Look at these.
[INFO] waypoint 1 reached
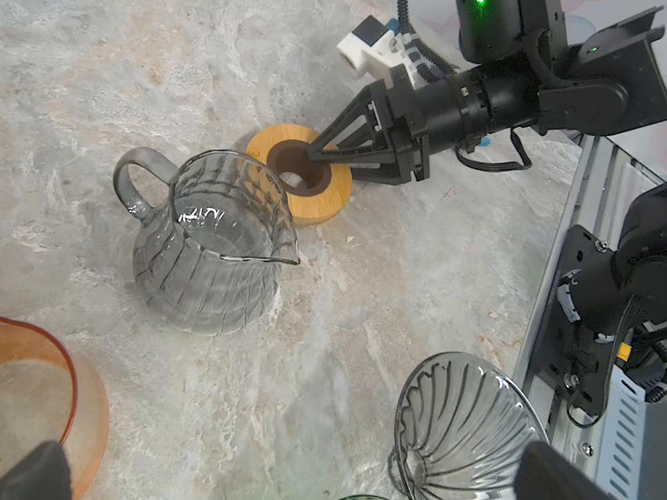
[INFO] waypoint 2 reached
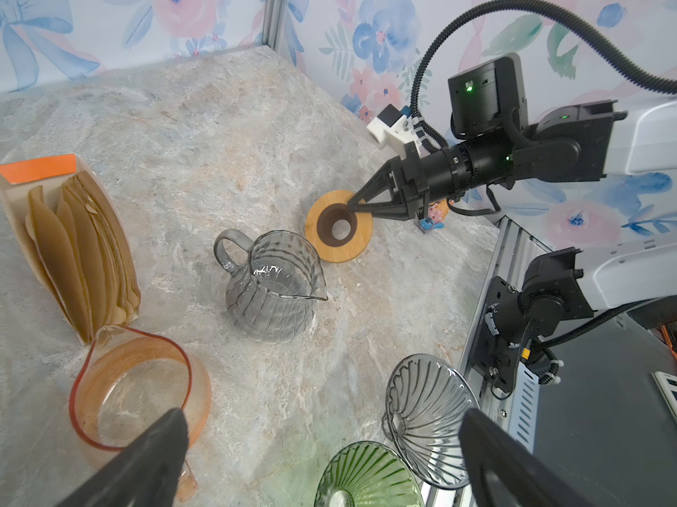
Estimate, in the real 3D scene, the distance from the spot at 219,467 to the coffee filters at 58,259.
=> 224 mm
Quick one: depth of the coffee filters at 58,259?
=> 229 mm
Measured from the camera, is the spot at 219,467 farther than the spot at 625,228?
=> No
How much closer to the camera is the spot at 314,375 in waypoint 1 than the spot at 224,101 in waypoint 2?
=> 177 mm
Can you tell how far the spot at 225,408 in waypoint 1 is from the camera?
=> 330 mm
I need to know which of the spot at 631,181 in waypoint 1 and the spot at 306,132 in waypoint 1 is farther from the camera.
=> The spot at 631,181 in waypoint 1
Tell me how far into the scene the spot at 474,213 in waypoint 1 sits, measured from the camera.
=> 516 mm
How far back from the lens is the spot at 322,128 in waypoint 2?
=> 616 mm
